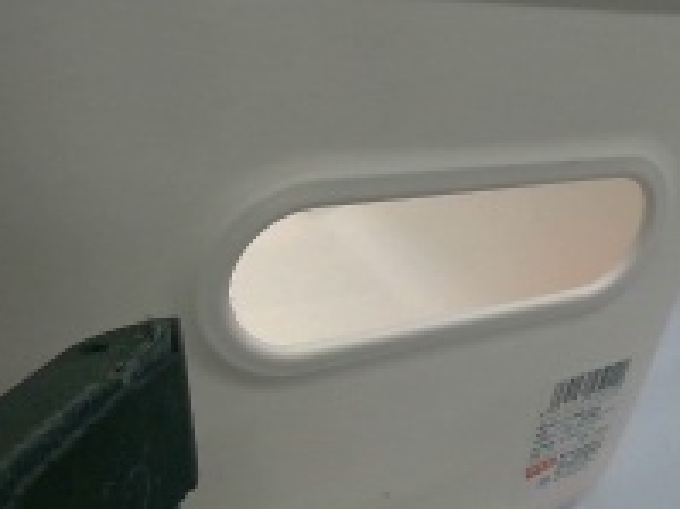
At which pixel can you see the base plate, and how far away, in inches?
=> I don't see a base plate.
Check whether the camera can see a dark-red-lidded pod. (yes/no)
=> no
